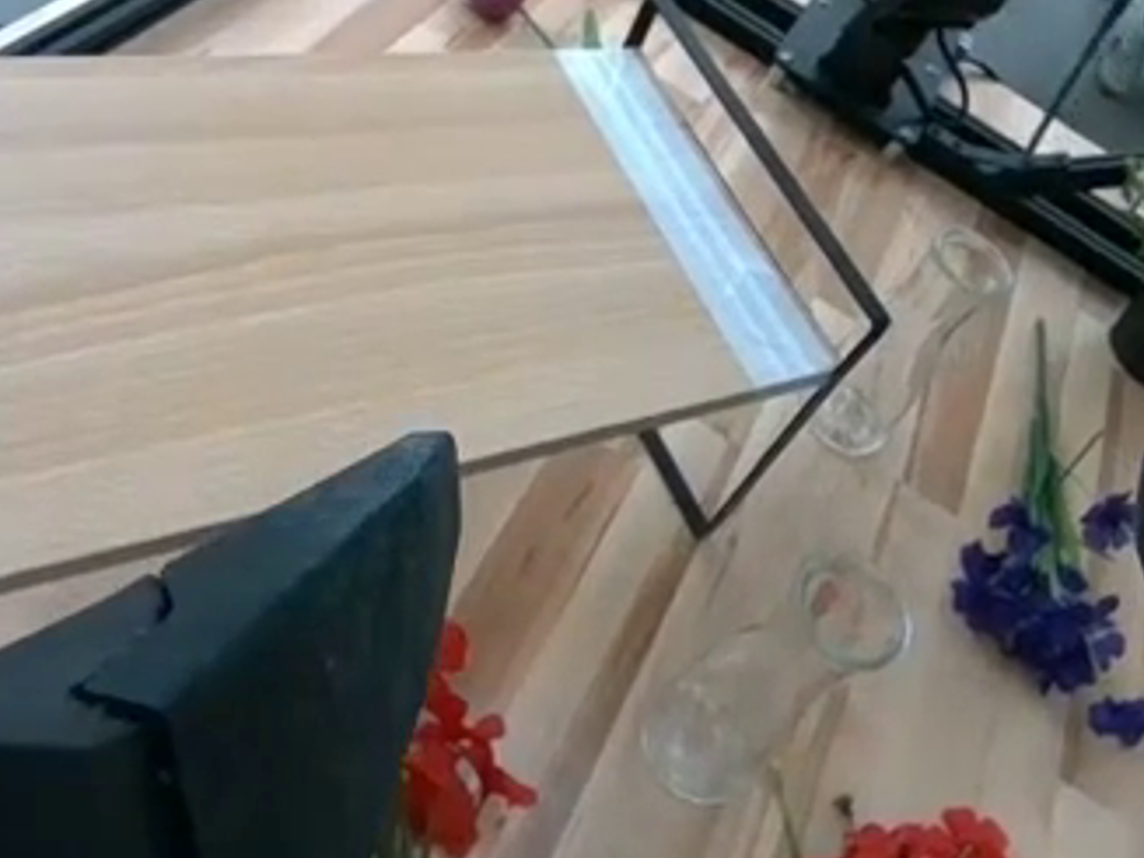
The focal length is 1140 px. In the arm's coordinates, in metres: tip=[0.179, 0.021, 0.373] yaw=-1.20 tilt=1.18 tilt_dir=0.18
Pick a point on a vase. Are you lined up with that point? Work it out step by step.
Vase: pixel (725, 712)
Where the gripper would land if lowered straight down: below the image
Gap right in the image ≈ 0.155 m
Gap up in the image ≈ 0.160 m
Image right, in the arm's axes = (cos(yaw), sin(yaw)) = (cos(-1.20), sin(-1.20)) = (0.362, -0.932)
Image up, in the arm's axes = (-sin(yaw), cos(yaw)) = (0.932, 0.362)
Move = gap right × image right + gap up × image up = 0.155 × (0.362, -0.932) + 0.160 × (0.932, 0.362) = (0.205, -0.087) m
Target = tip + move = (0.179, 0.021) + (0.205, -0.087) = (0.384, -0.066) m
Length of the move = √(0.205² + (-0.087)²) = 0.223 m
Lined up (within 0.02 m)? 0.223 ≥ 0.02, so no
